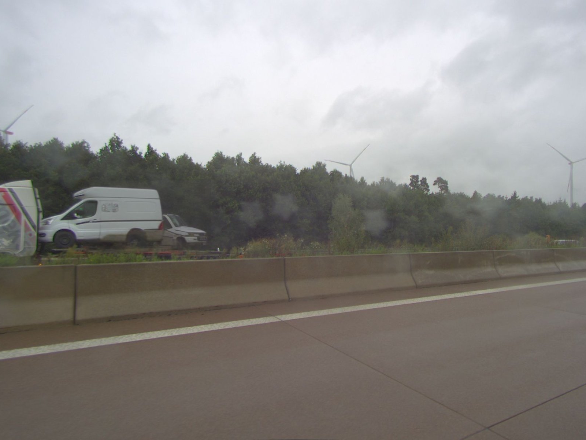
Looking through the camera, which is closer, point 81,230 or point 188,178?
point 81,230

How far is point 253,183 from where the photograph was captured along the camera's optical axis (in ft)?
189

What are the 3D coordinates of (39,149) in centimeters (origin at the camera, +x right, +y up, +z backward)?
(-3379, 910, -4877)

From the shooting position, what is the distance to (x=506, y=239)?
12431 millimetres

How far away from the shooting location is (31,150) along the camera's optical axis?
156 feet

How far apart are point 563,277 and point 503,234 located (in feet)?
8.12

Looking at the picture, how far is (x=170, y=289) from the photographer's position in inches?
237

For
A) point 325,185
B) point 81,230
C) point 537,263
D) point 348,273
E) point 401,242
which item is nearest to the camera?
point 348,273

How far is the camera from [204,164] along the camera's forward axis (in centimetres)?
5733

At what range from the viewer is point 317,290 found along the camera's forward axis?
7.26 metres

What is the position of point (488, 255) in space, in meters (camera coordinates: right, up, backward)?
(5.70, -1.00, -10.41)

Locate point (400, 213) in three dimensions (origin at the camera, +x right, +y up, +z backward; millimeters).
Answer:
(21644, 1283, -71967)

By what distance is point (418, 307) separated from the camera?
6.32m

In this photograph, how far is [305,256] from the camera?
7.35 meters

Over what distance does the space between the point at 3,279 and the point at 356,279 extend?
20.0 ft

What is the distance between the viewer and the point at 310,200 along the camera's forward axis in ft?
204

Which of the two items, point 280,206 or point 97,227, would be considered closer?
point 97,227

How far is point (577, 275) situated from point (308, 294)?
9.01 meters

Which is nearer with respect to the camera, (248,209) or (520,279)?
(520,279)

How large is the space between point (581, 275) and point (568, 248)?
2.58 m

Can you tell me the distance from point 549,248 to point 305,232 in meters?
49.2

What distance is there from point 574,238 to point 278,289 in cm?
1376

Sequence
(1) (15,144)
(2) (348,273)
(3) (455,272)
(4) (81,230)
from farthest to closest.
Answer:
(1) (15,144)
(4) (81,230)
(3) (455,272)
(2) (348,273)
